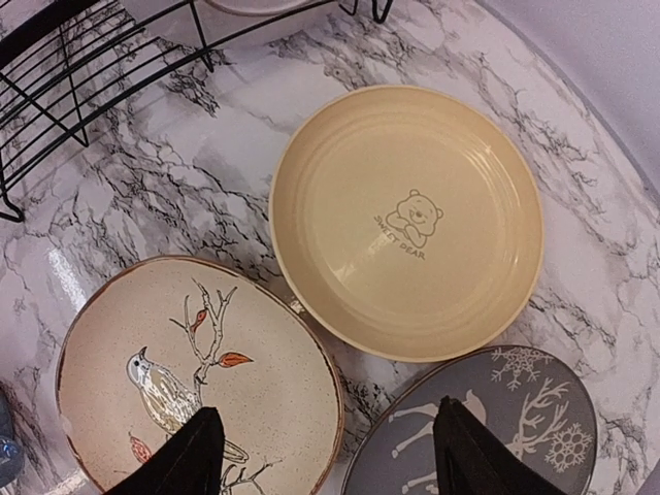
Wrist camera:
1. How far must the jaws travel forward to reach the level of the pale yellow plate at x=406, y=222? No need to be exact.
17cm forward.
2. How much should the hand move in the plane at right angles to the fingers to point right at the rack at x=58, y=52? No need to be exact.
Go 30cm to the left and 16cm up.
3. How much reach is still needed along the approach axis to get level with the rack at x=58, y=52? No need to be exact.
About 29cm.
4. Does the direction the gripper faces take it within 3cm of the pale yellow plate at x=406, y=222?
Nope.
